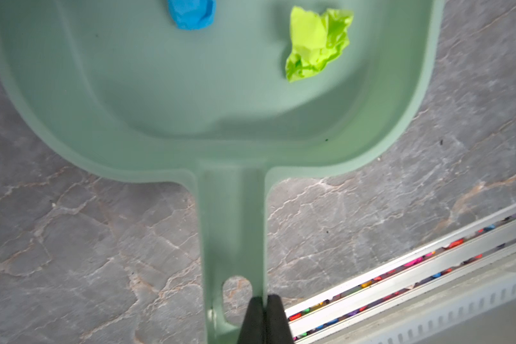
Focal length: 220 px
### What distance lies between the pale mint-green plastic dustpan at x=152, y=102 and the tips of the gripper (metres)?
0.100 metres

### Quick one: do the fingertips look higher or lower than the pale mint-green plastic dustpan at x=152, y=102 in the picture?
lower

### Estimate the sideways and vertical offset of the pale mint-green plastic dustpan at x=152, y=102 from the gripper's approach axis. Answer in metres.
left: 0.048 metres, up: 0.076 metres

